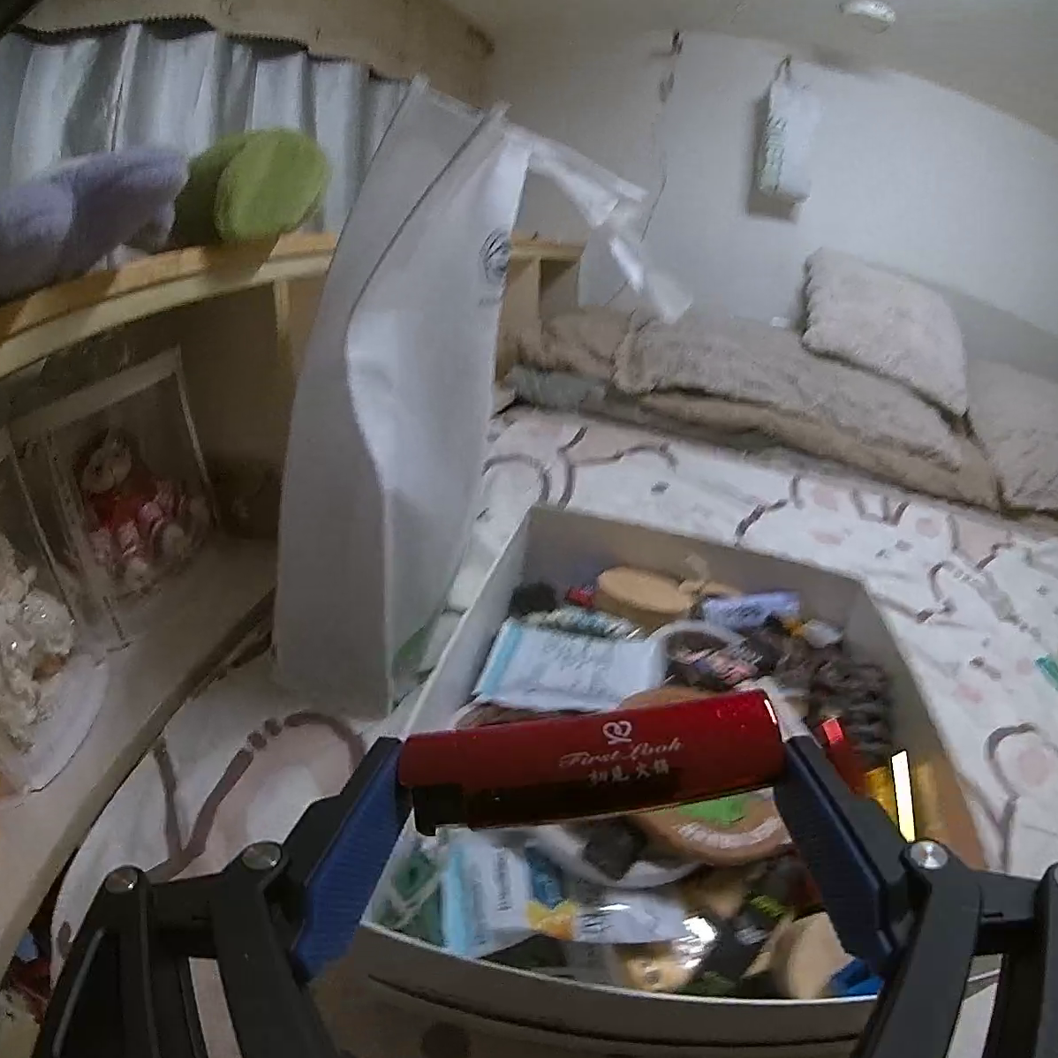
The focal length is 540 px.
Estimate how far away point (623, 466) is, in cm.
74.0
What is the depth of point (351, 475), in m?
0.25
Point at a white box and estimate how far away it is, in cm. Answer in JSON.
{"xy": [562, 547], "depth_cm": 39.5}
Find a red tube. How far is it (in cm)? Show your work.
Pixel: (694, 751)
Opposite edges: (584, 715), (597, 815)
Size in pixels = sqrt((597 - 584)^2 + (815 - 715)^2) = 101 px
Actual size ≈ 2.1 cm
Depth = focal length * actual size / size in pixels = 540 * 2.1 / 101 = 11.2 cm
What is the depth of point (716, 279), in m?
1.11
